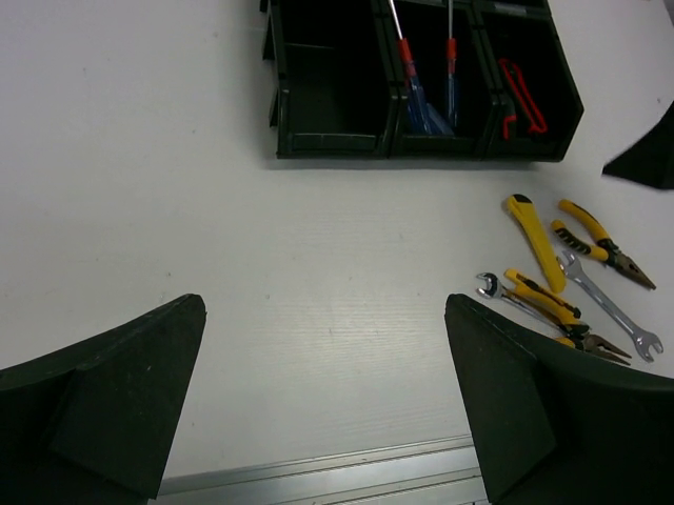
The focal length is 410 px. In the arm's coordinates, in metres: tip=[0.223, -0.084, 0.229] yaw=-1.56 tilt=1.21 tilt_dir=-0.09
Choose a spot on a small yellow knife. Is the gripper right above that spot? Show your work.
Small yellow knife: at (520, 205)
Spot straight below the gripper: (267, 356)
Error right in the image ≈ 0.287 m
Error up in the image ≈ 0.178 m
Image right, in the arm's axes = (cos(yaw), sin(yaw)) = (cos(-1.56), sin(-1.56)) = (0.011, -1.000)
Image up, in the arm's axes = (-sin(yaw), cos(yaw)) = (1.000, 0.011)
Move = error right × image right + error up × image up = 0.287 × (0.011, -1.000) + 0.178 × (1.000, 0.011) = (0.181, -0.285) m
Goal = tip + move = (0.223, -0.084) + (0.181, -0.285) = (0.404, -0.369) m
Length of the move = √(0.181² + (-0.285)²) = 0.338 m
Lined up (within 0.02 m)? 0.338 ≥ 0.02, so no
